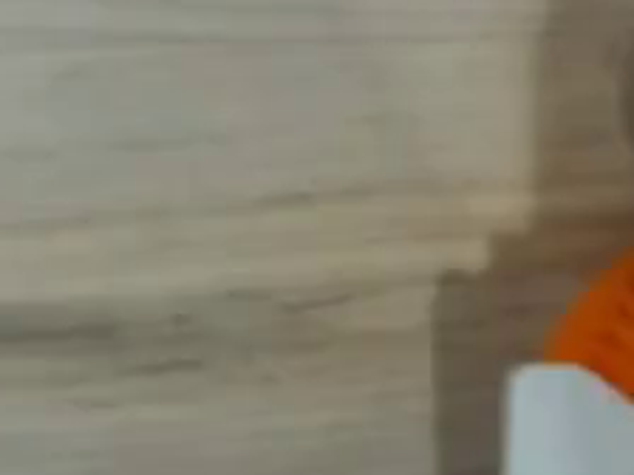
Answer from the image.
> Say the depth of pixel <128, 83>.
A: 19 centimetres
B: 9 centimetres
A
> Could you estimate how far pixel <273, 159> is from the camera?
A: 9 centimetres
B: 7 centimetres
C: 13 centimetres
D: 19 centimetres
D
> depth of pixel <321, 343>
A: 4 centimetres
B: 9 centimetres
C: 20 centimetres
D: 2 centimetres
C
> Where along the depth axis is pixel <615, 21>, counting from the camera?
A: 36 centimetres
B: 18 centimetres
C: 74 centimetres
B
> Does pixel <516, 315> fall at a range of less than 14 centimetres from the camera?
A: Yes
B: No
B
